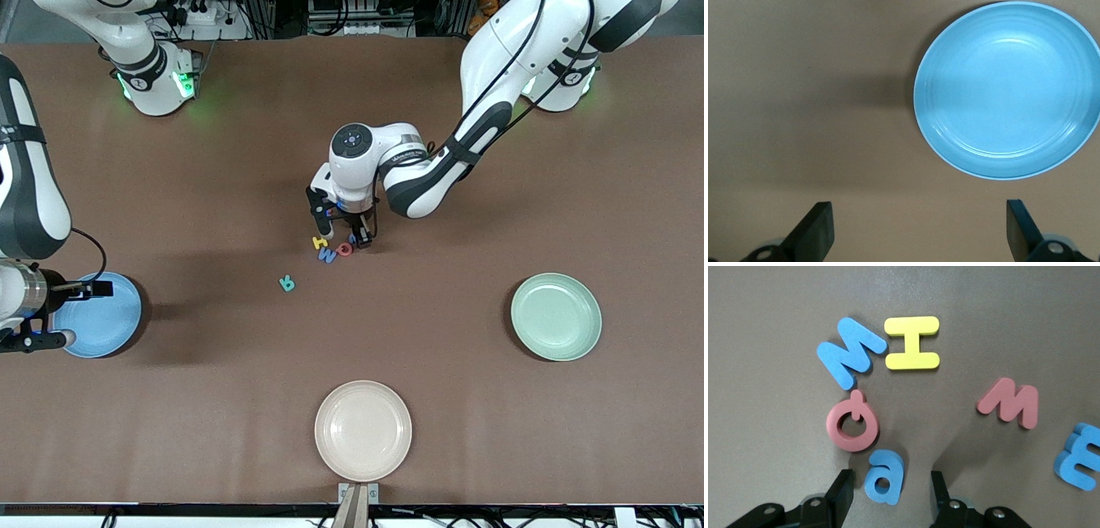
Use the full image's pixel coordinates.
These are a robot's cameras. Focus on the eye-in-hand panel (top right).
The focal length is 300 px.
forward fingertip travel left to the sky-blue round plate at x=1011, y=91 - 16 cm
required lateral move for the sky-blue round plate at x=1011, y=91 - Right
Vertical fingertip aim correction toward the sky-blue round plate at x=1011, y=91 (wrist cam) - Up
